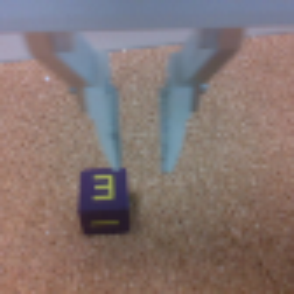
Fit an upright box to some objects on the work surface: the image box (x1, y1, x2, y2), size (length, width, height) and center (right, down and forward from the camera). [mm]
- purple cube: [77, 168, 130, 234]; [37, 35, 34]; [-31, 41, 273] mm

